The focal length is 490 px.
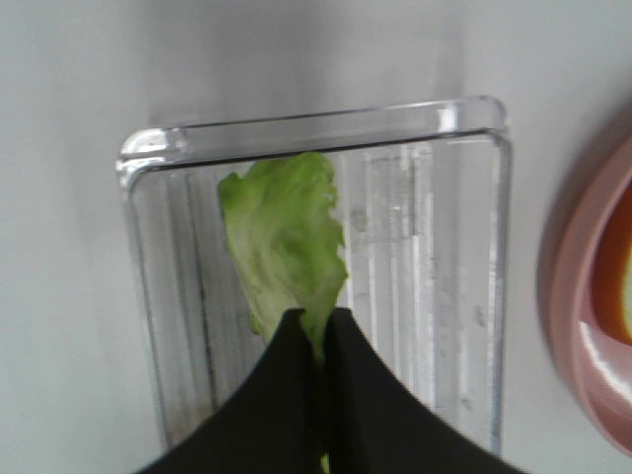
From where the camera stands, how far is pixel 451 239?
0.236 m

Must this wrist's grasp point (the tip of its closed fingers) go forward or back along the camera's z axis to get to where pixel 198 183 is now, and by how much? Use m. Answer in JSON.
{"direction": "forward", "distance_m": 0.084}

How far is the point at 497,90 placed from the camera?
22.4 cm

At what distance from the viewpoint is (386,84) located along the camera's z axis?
213mm

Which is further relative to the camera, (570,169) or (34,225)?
(570,169)

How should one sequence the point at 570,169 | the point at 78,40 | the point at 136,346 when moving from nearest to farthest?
the point at 78,40 → the point at 136,346 → the point at 570,169

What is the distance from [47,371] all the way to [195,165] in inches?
4.21

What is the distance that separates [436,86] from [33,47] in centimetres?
16.2

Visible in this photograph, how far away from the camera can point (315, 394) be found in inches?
4.13

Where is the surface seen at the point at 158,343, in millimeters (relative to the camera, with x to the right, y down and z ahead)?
(-68, 56, 215)

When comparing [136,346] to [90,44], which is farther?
[136,346]

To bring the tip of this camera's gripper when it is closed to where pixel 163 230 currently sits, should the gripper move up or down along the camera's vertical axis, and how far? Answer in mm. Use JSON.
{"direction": "up", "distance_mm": 25}

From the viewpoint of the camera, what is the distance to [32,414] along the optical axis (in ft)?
0.687

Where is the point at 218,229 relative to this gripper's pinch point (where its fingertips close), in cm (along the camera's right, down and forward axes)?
(-4.1, -2.6, 9.0)

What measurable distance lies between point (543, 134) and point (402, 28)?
8.7 centimetres

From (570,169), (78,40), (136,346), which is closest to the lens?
(78,40)

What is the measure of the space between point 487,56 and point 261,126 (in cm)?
10.6

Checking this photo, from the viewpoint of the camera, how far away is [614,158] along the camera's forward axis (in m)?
0.228

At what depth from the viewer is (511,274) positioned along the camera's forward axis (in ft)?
0.817

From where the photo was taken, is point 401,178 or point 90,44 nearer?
point 90,44

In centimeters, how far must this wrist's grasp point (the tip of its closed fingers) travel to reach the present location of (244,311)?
10.6

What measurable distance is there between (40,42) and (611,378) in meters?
0.319

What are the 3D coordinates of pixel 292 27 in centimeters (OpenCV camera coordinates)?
(-0.9, -7.7, 19.9)

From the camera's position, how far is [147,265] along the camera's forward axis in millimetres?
207

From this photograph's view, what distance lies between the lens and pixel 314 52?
0.667 feet

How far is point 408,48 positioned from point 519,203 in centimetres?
9.4

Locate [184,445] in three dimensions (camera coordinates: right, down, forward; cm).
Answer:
(-1.7, 3.1, 6.6)
